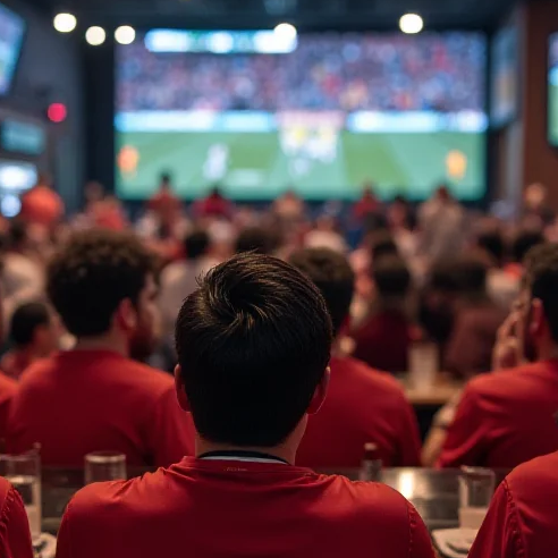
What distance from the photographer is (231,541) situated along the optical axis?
123cm

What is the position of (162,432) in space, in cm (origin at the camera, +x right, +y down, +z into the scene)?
(-29, 39, 253)

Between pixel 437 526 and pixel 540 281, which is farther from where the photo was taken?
pixel 540 281

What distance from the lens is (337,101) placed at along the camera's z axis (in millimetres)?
15881

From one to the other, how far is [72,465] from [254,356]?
1.44 meters

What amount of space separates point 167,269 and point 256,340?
204 inches

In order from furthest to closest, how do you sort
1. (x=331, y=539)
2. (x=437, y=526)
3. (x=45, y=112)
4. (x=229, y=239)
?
(x=45, y=112), (x=229, y=239), (x=437, y=526), (x=331, y=539)

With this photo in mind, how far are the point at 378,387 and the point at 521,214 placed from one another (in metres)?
9.66

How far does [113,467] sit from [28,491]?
19cm

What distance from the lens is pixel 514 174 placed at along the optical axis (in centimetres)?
1374

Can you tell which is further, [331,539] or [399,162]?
[399,162]

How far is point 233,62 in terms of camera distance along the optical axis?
52.0ft

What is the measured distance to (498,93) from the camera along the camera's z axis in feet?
49.9

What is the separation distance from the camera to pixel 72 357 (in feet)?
8.78

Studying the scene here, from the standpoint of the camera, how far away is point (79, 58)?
52.2 feet

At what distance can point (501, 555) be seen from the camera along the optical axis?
1.30 meters

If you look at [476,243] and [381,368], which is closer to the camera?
[381,368]

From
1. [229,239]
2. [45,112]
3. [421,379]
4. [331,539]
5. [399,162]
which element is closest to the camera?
[331,539]

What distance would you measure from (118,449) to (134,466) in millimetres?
77

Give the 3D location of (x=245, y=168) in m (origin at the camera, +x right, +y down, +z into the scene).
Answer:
(-0.52, -1.71, 15.95)

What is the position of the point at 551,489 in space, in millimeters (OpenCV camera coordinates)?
(353, 272, 1306)

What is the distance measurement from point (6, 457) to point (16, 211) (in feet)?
33.3

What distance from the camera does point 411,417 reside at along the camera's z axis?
2747 mm
